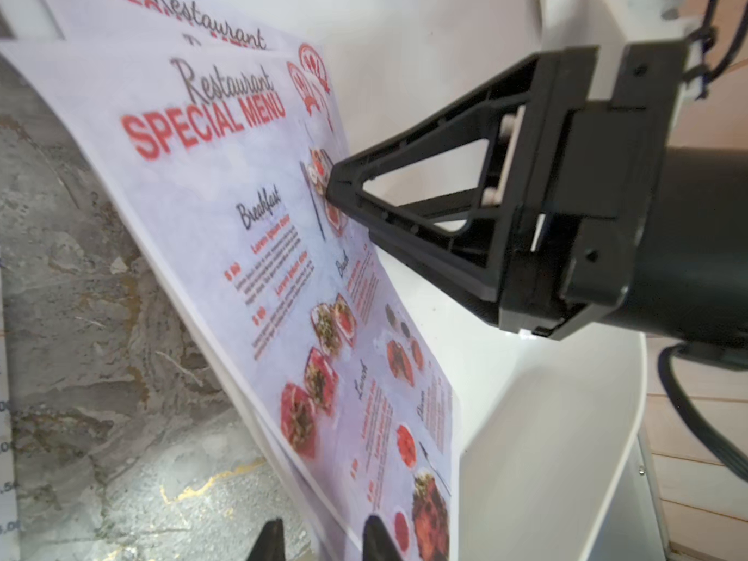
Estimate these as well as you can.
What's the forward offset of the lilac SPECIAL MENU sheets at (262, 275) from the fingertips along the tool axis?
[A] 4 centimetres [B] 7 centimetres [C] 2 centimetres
[A] 4 centimetres
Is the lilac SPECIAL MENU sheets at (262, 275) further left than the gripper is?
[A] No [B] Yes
[B] Yes
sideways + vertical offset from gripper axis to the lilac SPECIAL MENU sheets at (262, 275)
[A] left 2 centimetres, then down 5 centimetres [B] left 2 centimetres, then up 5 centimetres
[B] left 2 centimetres, then up 5 centimetres
